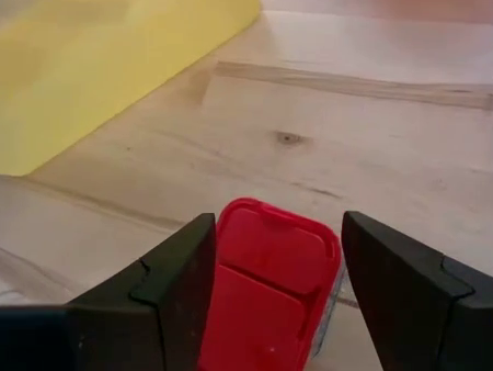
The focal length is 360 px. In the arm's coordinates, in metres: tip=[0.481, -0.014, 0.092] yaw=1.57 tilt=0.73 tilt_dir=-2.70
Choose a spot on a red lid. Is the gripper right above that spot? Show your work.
Red lid: pixel (277, 267)
Going straight down, the gripper lands at: (301, 238)
Gap right in the picture: about -0.009 m
Gap up in the picture: about -0.010 m
Picture right, in the arm's axes = (cos(yaw), sin(yaw)) = (cos(1.57), sin(1.57)) = (0.001, 1.000)
Picture up, in the arm's axes = (-sin(yaw), cos(yaw)) = (-1.000, 0.001)
Move = gap right * picture right + gap up * picture up = -0.009 * (0.001, 1.000) + (-0.010) * (-1.000, 0.001) = (0.010, -0.009) m
Goal = tip + move = (0.481, -0.014) + (0.010, -0.009) = (0.491, -0.023) m
Length of the move = sqrt(0.010^2 + (-0.009)^2) = 0.013 m
Lined up (within 0.02 m)? 0.013 < 0.02, so yes
